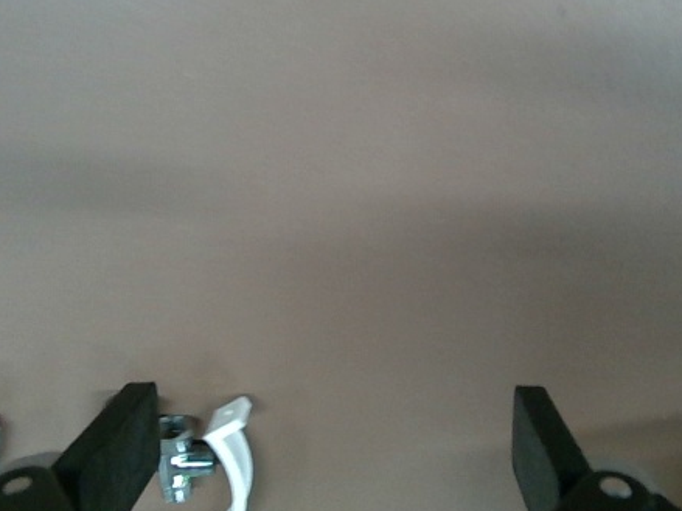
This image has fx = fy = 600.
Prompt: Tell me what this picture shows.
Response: Two black gripper fingers appear over a beige-grey surface, with a small shiny metal piece and a curved silvery-white lever near the left finger.

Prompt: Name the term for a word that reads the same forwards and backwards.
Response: A palindrome

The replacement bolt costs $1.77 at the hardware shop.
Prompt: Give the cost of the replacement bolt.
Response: The replacement bolt costs $1.77.

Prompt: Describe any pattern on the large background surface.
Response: Plain, with soft darker patches

Prompt: What do the fingertips have to move, sideways, up/down and forward/back, to reach the clamp @ (240,476)?
Response: Head 7.6cm to the left, 14.1cm down and 21.2cm forward.

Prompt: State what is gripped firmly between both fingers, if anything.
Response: Nothing, the fingers are wide apart

